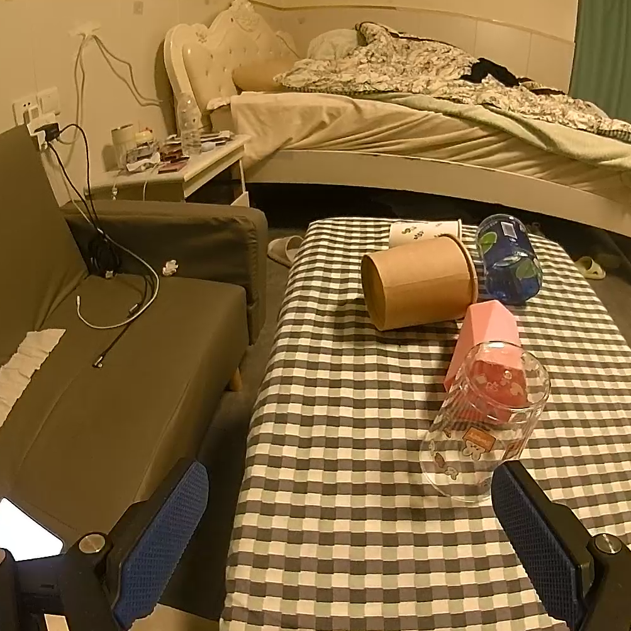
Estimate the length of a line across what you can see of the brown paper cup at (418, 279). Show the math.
Real size ≈ 7.9 cm
Endpoints: (412, 240), (426, 325)
Size in the image = √((426 - 412)² + (325 - 240)²) = 86 px
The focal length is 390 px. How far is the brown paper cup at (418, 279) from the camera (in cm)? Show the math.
Distance = focal length · real size / size in the image = 390 · 7.9 / 86 = 35.8 cm
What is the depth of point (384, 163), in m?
1.30
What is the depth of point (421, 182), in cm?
132.9
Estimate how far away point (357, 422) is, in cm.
29.7
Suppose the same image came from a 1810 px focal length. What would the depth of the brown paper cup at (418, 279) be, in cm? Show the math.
Distance = focal length · real size / size in the image = 1810 · 7.9 / 86 = 166.3 cm
